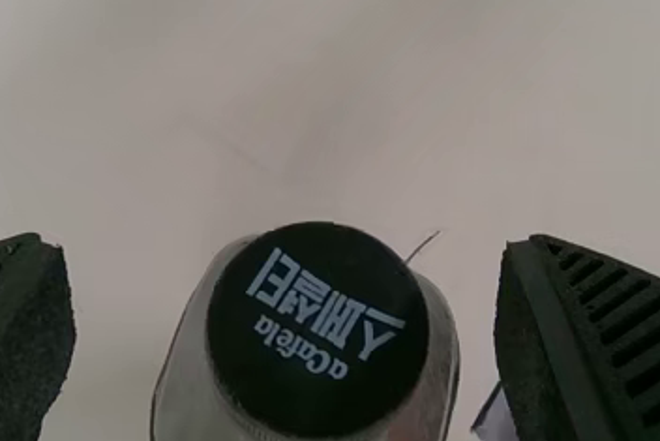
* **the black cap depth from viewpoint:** 12 centimetres
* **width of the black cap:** 4 centimetres
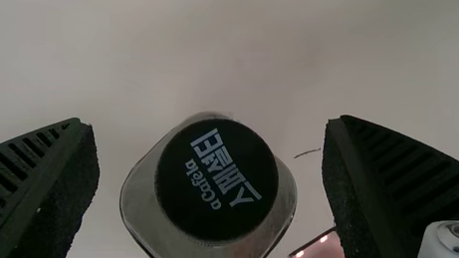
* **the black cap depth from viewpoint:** 12 centimetres
